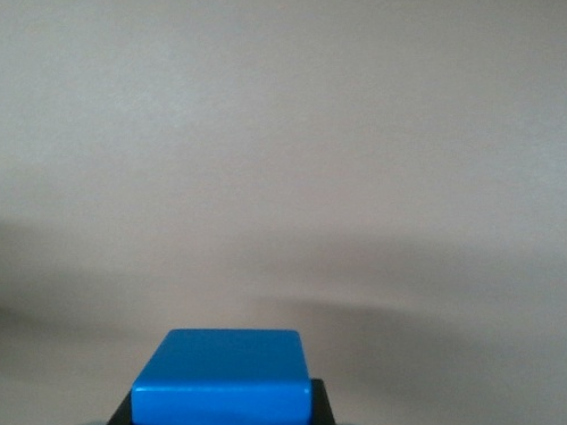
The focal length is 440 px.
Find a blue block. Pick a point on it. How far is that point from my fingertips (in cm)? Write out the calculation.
Where the fingertips would meet: pixel (233, 402), depth: about 16.4 cm
Blue block: pixel (222, 397), depth: about 12.4 cm
Forward = object depth - fingertip depth = 12.4 - 16.4 = -4.0 cm
Right of the fingertips: about 0.0 cm
Down from the fingertips: about -1.6 cm
Distance = sqrt(forward^2 + right^2 + down^2) = sqrt((-4.0)^2 + 0.0^2 + (-1.6)^2) = 4.3 cm
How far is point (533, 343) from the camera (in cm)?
30.7
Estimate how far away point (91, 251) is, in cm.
32.1
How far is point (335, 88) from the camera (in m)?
0.291
